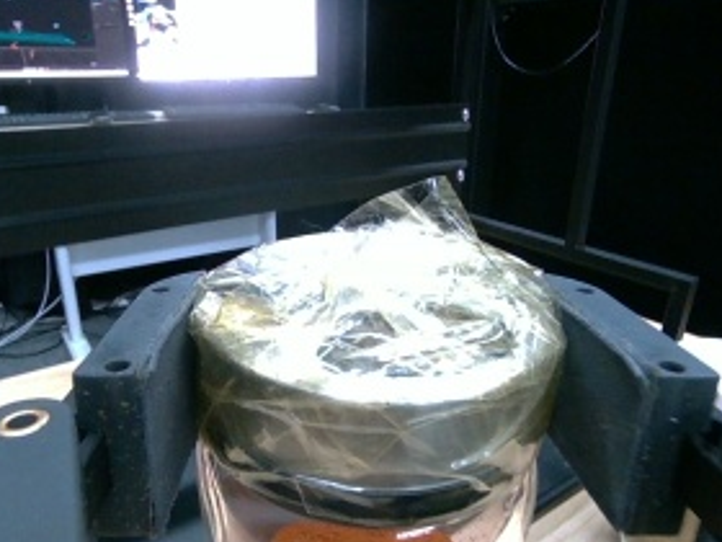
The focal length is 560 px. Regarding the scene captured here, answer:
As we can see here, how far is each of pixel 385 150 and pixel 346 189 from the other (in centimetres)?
3.5

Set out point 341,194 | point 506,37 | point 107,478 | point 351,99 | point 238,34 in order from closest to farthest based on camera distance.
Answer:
point 107,478 < point 341,194 < point 506,37 < point 238,34 < point 351,99

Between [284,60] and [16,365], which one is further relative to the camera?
[284,60]

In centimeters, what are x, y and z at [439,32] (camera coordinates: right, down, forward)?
(21.6, -67.0, 161.0)

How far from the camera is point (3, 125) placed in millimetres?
1299

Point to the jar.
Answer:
[370, 360]

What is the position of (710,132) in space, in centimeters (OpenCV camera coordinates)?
(66.6, -26.4, 114.1)

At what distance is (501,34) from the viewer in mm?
1478

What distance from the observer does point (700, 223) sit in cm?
117.4

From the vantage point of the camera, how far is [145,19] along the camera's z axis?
5.278 ft

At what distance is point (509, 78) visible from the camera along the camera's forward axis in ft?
4.87

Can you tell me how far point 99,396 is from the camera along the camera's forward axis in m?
0.07

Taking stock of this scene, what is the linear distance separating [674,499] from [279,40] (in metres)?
1.93

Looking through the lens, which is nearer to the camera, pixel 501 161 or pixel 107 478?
pixel 107 478

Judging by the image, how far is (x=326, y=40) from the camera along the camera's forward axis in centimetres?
194.4

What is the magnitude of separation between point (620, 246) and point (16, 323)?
1600mm

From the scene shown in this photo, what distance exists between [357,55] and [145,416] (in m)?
2.10

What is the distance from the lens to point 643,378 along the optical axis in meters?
0.07
